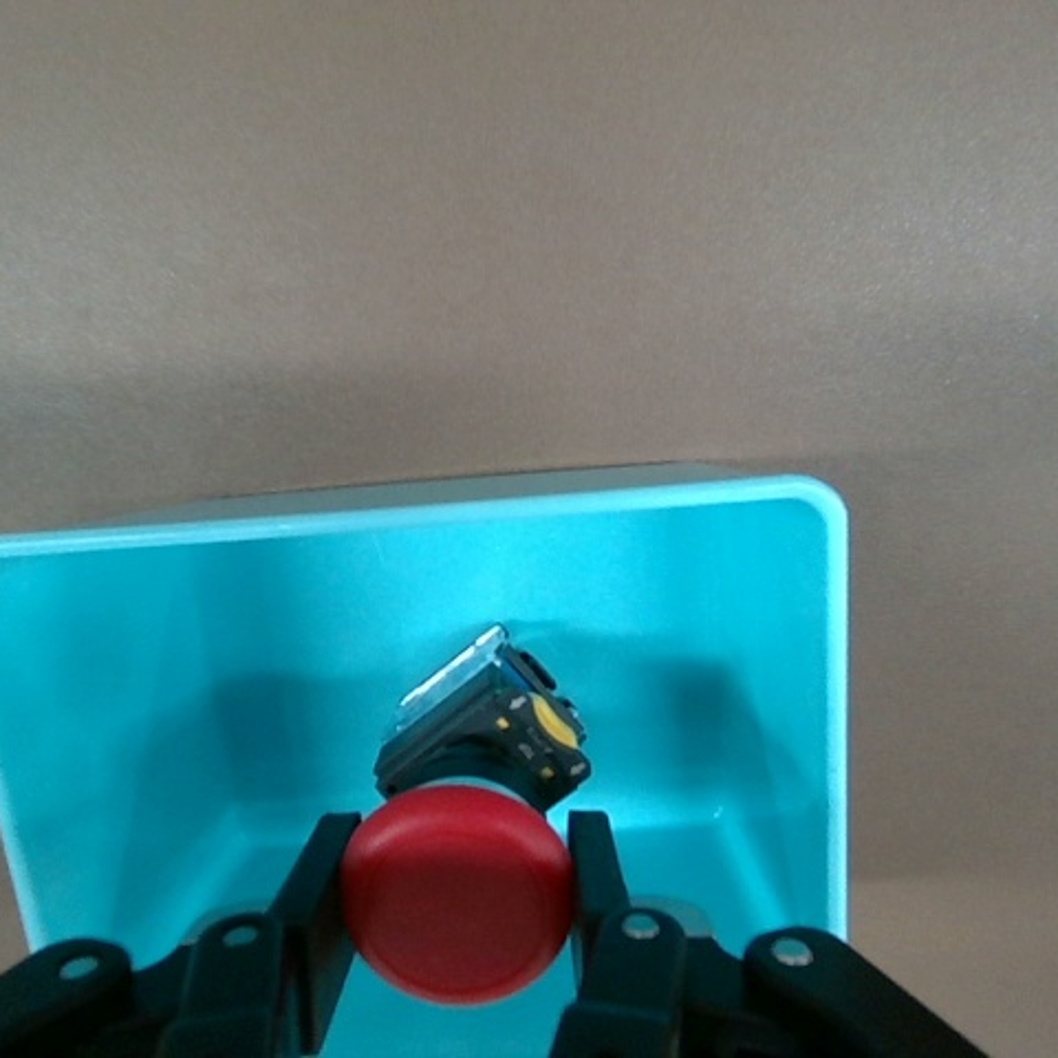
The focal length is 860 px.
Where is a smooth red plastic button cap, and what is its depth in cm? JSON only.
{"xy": [455, 876], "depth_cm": 13.1}
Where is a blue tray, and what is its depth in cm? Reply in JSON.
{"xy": [186, 677], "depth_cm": 20.1}
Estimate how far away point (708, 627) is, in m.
0.20
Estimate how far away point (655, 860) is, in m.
0.20
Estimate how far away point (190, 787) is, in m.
0.20
